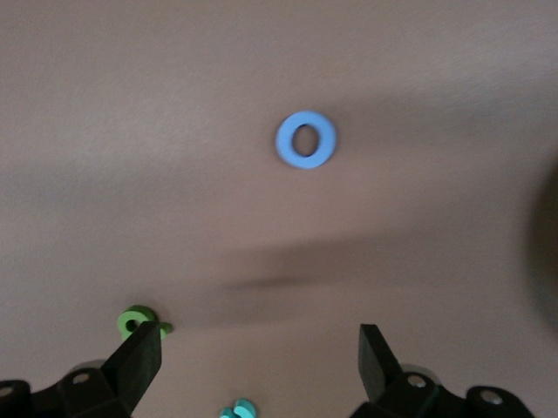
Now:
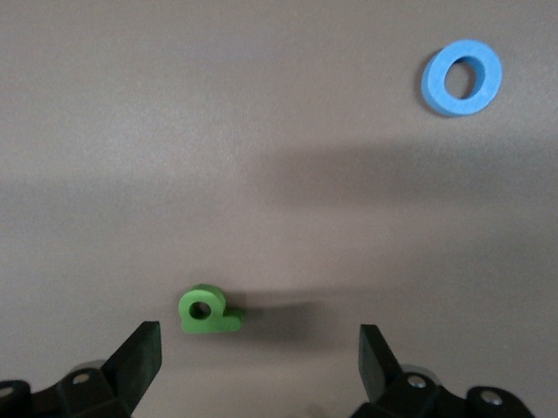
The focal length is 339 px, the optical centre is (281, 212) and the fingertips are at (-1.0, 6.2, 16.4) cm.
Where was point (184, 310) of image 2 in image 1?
[121, 325]
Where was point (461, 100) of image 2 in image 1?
[305, 158]
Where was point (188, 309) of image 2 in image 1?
[125, 324]
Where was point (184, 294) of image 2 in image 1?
[121, 315]
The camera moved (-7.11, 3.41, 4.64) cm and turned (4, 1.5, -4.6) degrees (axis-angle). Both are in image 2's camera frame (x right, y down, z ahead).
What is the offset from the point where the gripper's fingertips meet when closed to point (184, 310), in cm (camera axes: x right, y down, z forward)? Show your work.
Same point in image 1: (121, 325)
Lens distortion: small
With the camera's turn undone = (121, 325) rotated by (-4, -1.5, 4.6) degrees = (96, 339)
Parallax in x = 96 − 184 = -88 px
Pixels from centre = 96 − 281 = -185 px
Depth = (focal length × move right − pixels from centre × move ahead) / parallax = (339 × (-7.11) − (-185) × 4.64) / (-88) = (-2410.29 − (-858.4)) / (-88) = -1551.89 / (-88) = 17.6 cm
Right of the camera = (x − centre x) × depth / focal length = (184 − 281) × 17.6 / 339 = -5.0 cm
Down from the camera = (y − centre y) × depth / focal length = (310 − 212) × 17.6 / 339 = 5.1 cm
Offset = (right, down, depth) − fingertips = (-5.0, 5.1, 17.6) − (-1.0, 6.2, 16.4) = (-4.0, -1.1, 1.2) cm
Between the fingers? maybe
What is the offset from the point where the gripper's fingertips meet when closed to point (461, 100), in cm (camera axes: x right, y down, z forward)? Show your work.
Same point in image 1: (305, 158)
Lens distortion: small
With the camera's turn undone = (305, 158) rotated by (-4, -1.5, 4.6) degrees = (299, 184)
Parallax in x = 299 − 461 = -162 px
Pixels from centre = 299 − 281 = 18 px
Depth = (focal length × move right − pixels from centre × move ahead) / parallax = (339 × (-7.11) − 18 × 4.64) / (-162) = (-2410.29 − 83.52) / (-162) = -2493.81 / (-162) = 15.4 cm
Right of the camera ≈ 8.3 cm
Down from the camera ≈ -5.2 cm
Offset = (right, down, depth) − fingertips = (8.3, -5.2, 15.4) − (-1.0, 6.2, 16.4) = (9.3, -11.4, -1.0) cm
Between the fingers? no
